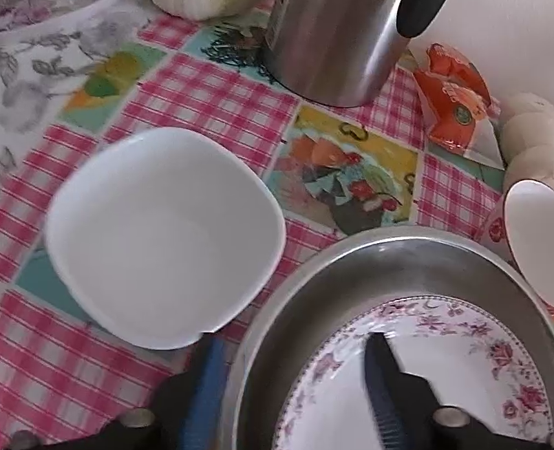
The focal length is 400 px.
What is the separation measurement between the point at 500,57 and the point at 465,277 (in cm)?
36.6

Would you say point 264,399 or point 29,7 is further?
point 29,7

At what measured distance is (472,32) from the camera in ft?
1.373

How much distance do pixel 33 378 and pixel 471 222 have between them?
13.88 inches

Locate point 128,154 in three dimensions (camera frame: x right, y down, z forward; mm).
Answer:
(-81, -39, 205)

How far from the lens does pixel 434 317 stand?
0.689 feet

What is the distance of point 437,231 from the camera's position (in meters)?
0.224

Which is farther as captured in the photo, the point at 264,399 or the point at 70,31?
the point at 70,31

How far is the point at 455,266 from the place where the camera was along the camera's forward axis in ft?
0.755

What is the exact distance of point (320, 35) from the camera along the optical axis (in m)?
0.295

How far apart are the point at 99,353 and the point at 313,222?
0.166m

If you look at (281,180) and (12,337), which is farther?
(281,180)

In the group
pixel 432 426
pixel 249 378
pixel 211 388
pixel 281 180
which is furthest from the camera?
pixel 281 180

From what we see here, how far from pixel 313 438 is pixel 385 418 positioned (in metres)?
0.117

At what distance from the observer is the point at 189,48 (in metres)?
0.342

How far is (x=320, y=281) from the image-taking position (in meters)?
0.198

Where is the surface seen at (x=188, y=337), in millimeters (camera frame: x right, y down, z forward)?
(-38, 48, 163)

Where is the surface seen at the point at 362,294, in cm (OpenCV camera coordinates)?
(4.6, 3.7, 20.9)

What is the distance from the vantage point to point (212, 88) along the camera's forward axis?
320 millimetres

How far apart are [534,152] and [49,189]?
0.405 meters

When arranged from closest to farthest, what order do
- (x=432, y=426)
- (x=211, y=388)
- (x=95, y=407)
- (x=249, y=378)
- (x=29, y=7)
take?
(x=432, y=426), (x=211, y=388), (x=249, y=378), (x=95, y=407), (x=29, y=7)

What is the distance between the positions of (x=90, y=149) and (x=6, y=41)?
0.186 metres

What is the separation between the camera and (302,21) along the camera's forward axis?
293 millimetres
